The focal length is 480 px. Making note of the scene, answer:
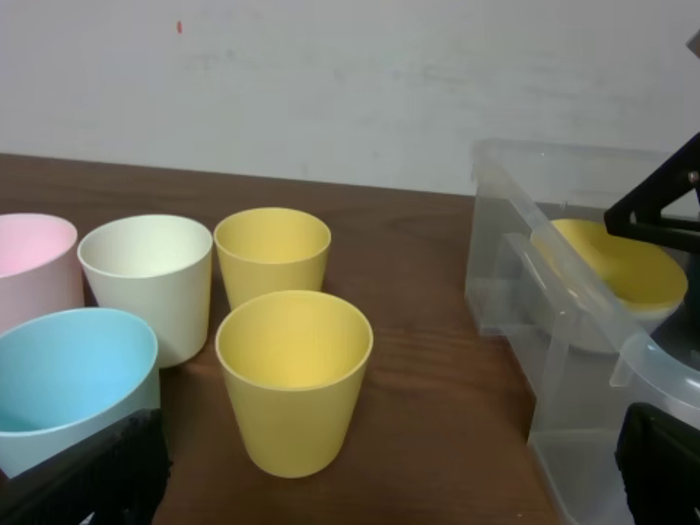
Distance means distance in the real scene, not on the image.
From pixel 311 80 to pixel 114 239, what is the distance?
31.3 centimetres

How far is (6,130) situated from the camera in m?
0.595

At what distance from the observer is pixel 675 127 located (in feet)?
1.781

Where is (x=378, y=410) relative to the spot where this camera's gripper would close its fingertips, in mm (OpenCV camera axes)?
(13, 63, 213)

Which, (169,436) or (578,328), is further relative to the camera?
(169,436)

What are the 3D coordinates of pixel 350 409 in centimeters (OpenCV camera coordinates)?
(0.1, 7.8, 25.4)

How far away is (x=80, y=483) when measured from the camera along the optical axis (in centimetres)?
7.3

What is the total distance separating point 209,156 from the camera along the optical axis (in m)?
0.598

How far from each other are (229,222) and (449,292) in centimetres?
20.4

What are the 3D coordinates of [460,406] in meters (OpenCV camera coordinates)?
(0.075, 0.097, 0.314)

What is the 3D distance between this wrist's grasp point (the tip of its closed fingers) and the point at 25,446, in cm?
16.3

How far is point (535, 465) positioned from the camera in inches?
10.90

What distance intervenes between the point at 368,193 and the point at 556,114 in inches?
9.59

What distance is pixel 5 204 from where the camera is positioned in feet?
1.648

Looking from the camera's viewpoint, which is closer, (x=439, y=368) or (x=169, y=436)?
(x=169, y=436)

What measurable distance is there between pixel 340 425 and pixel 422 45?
427 millimetres

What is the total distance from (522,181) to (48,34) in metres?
0.526

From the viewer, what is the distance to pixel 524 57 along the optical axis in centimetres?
51.5

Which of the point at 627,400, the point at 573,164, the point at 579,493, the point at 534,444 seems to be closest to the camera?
the point at 627,400

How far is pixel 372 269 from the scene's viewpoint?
449 mm

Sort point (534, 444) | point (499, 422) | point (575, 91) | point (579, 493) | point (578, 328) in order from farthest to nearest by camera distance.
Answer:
1. point (575, 91)
2. point (499, 422)
3. point (534, 444)
4. point (579, 493)
5. point (578, 328)

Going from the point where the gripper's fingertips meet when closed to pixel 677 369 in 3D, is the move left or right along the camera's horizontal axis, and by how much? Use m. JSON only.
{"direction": "right", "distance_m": 0.111}

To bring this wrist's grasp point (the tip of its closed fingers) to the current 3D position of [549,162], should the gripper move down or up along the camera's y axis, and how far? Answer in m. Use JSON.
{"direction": "up", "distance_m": 0.115}

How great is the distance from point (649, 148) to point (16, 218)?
0.643 meters

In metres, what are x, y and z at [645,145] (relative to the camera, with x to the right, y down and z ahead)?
(0.365, -0.145, 0.557)

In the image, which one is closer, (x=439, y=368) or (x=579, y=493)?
(x=579, y=493)

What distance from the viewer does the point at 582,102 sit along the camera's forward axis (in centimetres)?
53.6
